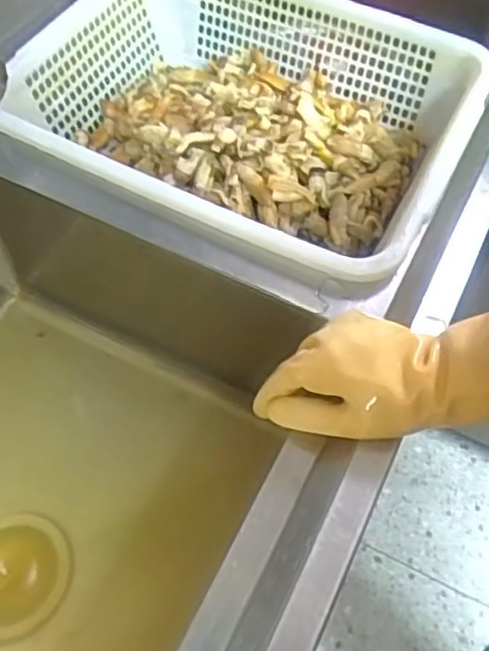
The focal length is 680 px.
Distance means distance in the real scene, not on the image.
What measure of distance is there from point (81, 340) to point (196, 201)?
266 mm

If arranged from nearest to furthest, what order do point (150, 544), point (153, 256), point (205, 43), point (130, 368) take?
point (153, 256) → point (150, 544) → point (130, 368) → point (205, 43)

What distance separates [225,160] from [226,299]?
164mm

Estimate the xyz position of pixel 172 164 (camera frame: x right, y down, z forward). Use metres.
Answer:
(-0.072, -0.162, 0.674)

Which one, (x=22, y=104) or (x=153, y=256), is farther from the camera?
(x=22, y=104)

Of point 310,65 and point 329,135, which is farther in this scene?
point 310,65

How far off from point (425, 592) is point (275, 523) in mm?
830

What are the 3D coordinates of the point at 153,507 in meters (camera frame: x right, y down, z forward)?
(-0.086, 0.173, 0.664)

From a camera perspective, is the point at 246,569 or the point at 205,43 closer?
the point at 246,569

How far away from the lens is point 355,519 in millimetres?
431

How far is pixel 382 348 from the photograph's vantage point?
435mm

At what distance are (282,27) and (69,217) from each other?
356mm

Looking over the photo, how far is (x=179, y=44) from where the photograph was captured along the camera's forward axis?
837 millimetres

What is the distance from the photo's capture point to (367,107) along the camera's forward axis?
76.1cm

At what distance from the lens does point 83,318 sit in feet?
2.512

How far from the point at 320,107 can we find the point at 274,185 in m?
0.126

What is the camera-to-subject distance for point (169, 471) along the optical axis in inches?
26.83

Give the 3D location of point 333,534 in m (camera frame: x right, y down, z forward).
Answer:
(0.056, 0.129, 0.424)

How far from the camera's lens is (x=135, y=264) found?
609 millimetres

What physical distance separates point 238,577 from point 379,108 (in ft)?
1.791

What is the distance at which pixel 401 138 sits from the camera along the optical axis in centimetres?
74.1

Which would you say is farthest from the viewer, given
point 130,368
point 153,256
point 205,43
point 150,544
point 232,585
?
point 205,43

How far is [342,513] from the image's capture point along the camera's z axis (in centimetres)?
43.2
